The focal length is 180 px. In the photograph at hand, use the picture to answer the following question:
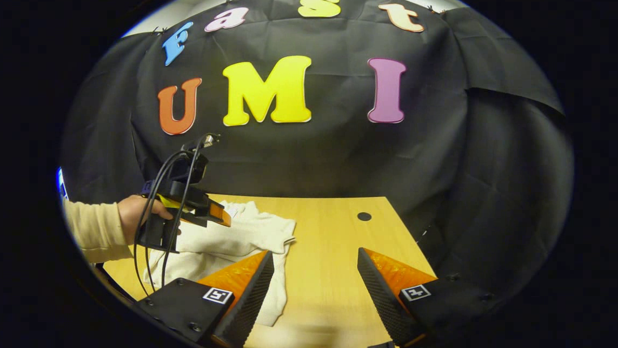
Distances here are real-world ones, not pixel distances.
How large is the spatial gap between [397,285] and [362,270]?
0.050 m

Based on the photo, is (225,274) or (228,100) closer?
(225,274)

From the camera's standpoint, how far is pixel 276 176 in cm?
75.9

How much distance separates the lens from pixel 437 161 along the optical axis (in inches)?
27.12

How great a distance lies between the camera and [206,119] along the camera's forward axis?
654 mm

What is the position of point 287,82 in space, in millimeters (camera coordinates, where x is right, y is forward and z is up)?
(-87, 592, 403)

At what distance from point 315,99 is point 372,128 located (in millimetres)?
266

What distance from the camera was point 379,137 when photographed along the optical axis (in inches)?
26.49

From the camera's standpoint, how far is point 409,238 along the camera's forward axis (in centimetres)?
48.8

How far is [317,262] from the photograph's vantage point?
43.1cm

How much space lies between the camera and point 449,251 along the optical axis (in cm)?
58.0

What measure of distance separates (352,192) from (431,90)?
0.673 meters

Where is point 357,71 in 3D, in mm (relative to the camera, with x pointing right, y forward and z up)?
(188, 561, 458)

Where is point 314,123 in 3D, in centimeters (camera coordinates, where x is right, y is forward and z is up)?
(2.2, 65.7, 22.3)

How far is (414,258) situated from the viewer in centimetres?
39.8

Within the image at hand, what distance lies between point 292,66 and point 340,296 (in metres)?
0.858

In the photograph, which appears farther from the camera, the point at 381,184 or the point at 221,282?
the point at 381,184

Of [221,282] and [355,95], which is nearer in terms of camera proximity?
[221,282]

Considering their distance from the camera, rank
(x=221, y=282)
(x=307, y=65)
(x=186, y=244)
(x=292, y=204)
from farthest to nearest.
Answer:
1. (x=292, y=204)
2. (x=307, y=65)
3. (x=186, y=244)
4. (x=221, y=282)

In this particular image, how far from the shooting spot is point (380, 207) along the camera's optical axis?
70.4 centimetres

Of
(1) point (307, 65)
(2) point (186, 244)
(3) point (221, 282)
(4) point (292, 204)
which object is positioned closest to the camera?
(3) point (221, 282)

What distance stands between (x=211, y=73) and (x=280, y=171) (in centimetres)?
62.0

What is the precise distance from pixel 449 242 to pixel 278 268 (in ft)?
2.736
